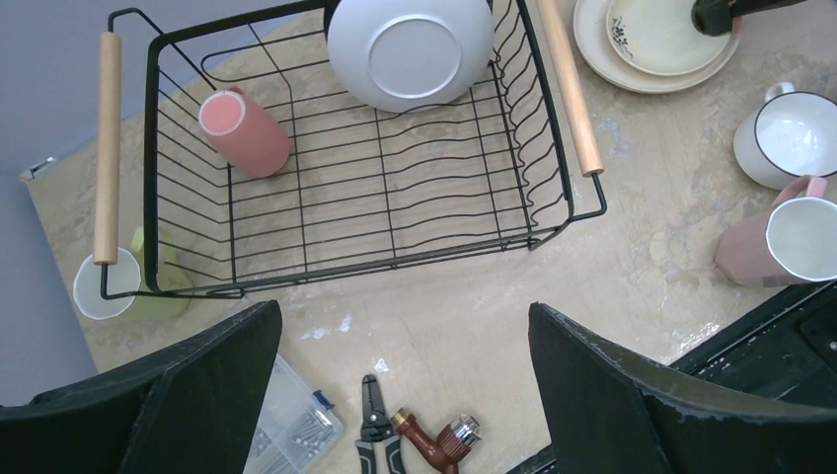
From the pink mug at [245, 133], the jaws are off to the right as seen in the photo.
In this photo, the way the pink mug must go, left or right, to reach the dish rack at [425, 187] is right.
